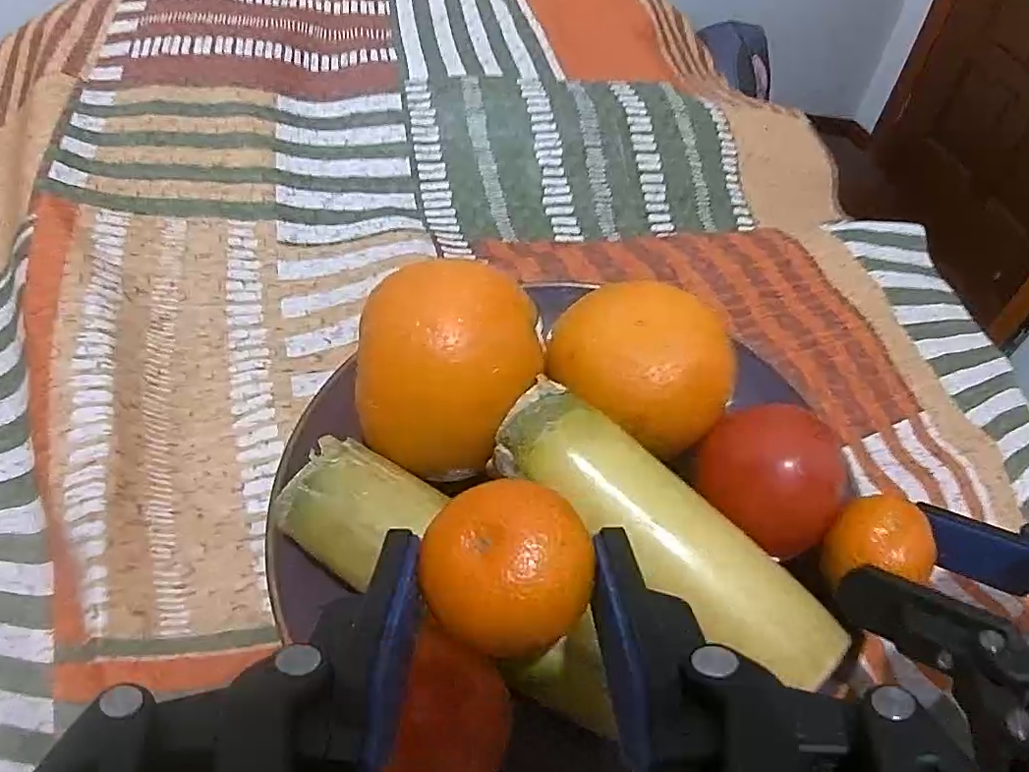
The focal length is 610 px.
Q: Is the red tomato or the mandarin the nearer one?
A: The mandarin.
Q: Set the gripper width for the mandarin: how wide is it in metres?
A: 0.033 m.
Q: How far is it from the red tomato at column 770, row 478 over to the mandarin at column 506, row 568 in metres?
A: 0.091 m.
